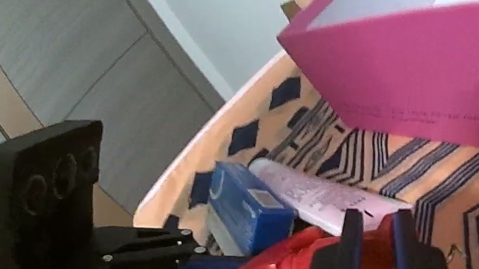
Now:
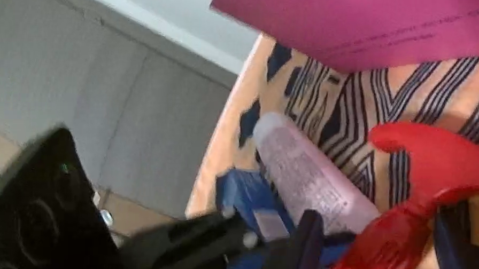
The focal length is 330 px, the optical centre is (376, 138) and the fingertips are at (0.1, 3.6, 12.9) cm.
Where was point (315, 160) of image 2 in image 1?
[314, 183]
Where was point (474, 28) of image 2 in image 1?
[462, 126]
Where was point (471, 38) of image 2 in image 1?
[457, 131]
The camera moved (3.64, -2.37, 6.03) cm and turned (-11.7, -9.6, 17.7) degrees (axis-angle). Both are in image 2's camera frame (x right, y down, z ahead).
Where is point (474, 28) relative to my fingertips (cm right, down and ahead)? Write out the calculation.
Match in image 1: (462, 126)
Lens distortion: too large to triangulate
Depth ≈ 12.1 cm
Right of the camera ≈ 3.9 cm
Down from the camera ≈ -4.3 cm
From the fingertips = (right, down, depth) - fingertips = (3.9, -4.3, 12.1) - (0.1, 3.6, 12.9) = (3.8, -7.9, -0.8) cm
Would closing now pinch that exact spot? no
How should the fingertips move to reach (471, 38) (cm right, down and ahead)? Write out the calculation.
Match in image 1: (457, 131)
Lens distortion: small
Without the rotation = (457, 131) rotated by (11.7, 9.6, -17.7) degrees = (504, 25)
Shift in x = 504 - 471 = 33 px
Pixels from centre = 504 - 376 = 128 px
Depth = (focal length × move right - pixels from centre × move ahead) / shift = (330 × 3.64 - 128 × 6.03) / 33 = (1201.2 - 771.84) / 33 = 429.36 / 33 = 13.0 cm
Right of the camera ≈ 4.0 cm
Down from the camera ≈ -4.2 cm
From the fingertips = (right, down, depth) - fingertips = (4.0, -4.2, 13.0) - (0.1, 3.6, 12.9) = (3.9, -7.8, 0.1) cm
Would closing now pinch that exact spot? no
